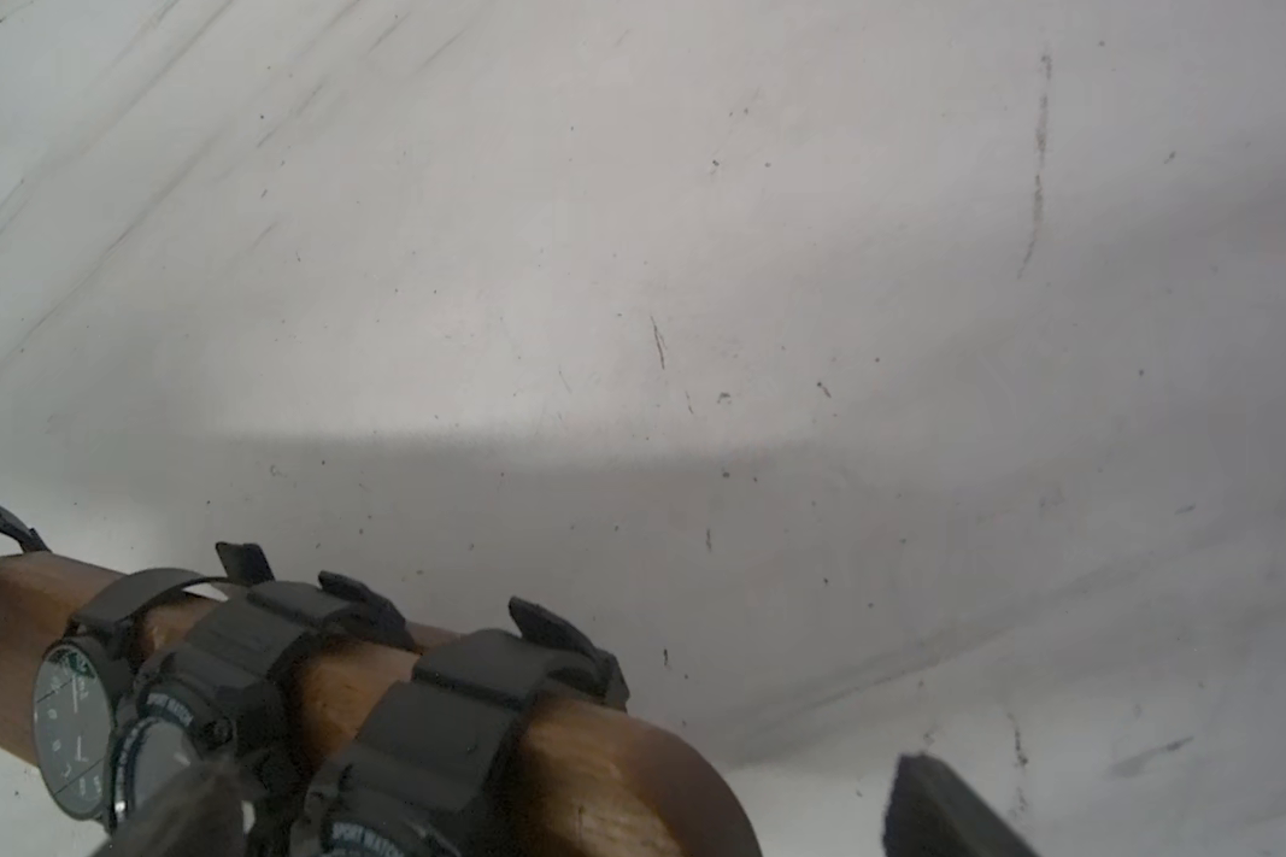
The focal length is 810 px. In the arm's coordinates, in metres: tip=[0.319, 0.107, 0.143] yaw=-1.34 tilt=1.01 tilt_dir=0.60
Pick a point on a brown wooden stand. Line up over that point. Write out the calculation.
Brown wooden stand: at (634, 832)
Spot straight below the gripper: (704, 798)
Error right in the picture: about -0.009 m
Error up in the picture: about -0.005 m
Picture right, in the arm's axes = (cos(yaw), sin(yaw)) = (cos(-1.34), sin(-1.34)) = (0.229, -0.973)
Picture up, in the arm's axes = (-sin(yaw), cos(yaw)) = (0.973, 0.229)
Move = error right * picture right + error up * picture up = -0.009 * (0.229, -0.973) + (-0.005) * (0.973, 0.229) = (-0.007, 0.008) m
Goal = tip + move = (0.319, 0.107) + (-0.007, 0.008) = (0.312, 0.115) m
Distance to move = sqrt((-0.007)^2 + 0.008^2) = 0.011 m
Lined up already (within 0.02 m)? 0.011 < 0.02, so yes
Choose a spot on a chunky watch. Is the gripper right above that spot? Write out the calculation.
Chunky watch: at (209, 700)
Spot straight below the gripper: (704, 798)
Error right in the picture: about -0.097 m
Error up in the picture: about 0.015 m
Picture right, in the arm's axes = (cos(yaw), sin(yaw)) = (cos(-1.34), sin(-1.34)) = (0.229, -0.973)
Picture up, in the arm's axes = (-sin(yaw), cos(yaw)) = (0.973, 0.229)
Move = error right * picture right + error up * picture up = -0.097 * (0.229, -0.973) + 0.015 * (0.973, 0.229) = (-0.008, 0.098) m
Goal = tip + move = (0.319, 0.107) + (-0.008, 0.098) = (0.311, 0.205) m
Distance to move = sqrt((-0.008)^2 + 0.098^2) = 0.098 m
Lined up (within 0.02 m)? 0.098 >= 0.02, so no
